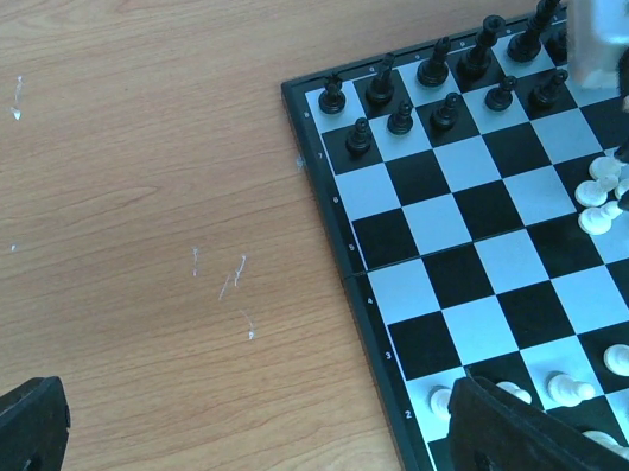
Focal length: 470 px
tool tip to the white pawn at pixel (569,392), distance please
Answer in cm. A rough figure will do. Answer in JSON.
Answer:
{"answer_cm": 21}
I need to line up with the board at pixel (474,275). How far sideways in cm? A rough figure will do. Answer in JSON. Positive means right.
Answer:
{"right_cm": 12}
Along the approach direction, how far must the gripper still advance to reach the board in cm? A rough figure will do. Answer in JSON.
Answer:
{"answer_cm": 16}
